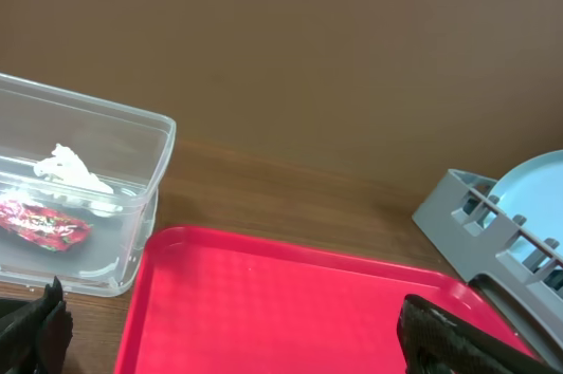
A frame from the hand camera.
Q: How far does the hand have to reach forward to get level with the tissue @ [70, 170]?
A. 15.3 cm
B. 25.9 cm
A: B
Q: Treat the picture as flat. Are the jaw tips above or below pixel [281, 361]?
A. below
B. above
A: B
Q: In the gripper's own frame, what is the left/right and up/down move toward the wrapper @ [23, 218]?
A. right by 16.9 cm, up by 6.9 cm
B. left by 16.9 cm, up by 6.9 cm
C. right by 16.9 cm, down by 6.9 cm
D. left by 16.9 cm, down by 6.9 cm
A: D
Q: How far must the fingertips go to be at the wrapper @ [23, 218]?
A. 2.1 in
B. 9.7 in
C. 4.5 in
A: B
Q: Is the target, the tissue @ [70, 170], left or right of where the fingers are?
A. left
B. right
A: A
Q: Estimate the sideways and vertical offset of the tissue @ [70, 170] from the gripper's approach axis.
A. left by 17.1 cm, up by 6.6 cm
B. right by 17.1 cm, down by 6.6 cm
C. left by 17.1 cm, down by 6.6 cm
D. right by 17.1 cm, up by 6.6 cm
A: C
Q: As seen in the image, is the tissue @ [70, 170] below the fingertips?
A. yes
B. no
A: B
